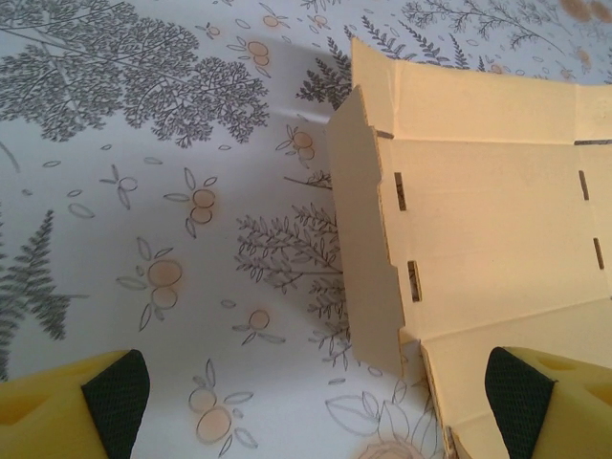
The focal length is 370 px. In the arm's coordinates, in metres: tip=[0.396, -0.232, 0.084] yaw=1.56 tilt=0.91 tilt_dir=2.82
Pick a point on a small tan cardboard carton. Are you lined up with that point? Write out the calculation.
Small tan cardboard carton: at (469, 195)
Going straight down, the gripper lands at: (258, 374)
Gap right in the image: about 0.110 m
Gap up in the image: about 0.091 m
Image right, in the arm's axes = (cos(yaw), sin(yaw)) = (cos(1.56), sin(1.56)) = (0.011, 1.000)
Image up, in the arm's axes = (-sin(yaw), cos(yaw)) = (-1.000, 0.011)
Move = gap right * image right + gap up * image up = 0.110 * (0.011, 1.000) + 0.091 * (-1.000, 0.011) = (-0.090, 0.111) m
New position = tip + move = (0.396, -0.232) + (-0.090, 0.111) = (0.306, -0.121) m
Length of the move = sqrt((-0.090)^2 + 0.111^2) = 0.143 m
Lined up (within 0.02 m)? 0.143 >= 0.02, so no
